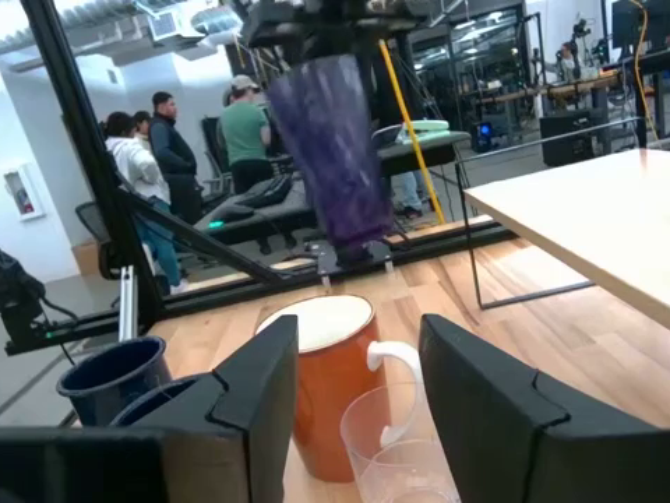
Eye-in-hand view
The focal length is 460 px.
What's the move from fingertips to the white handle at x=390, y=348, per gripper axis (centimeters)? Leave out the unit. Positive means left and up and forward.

[-3.1, -11.1, 16.6]

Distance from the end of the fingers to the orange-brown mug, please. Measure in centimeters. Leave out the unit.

19.8

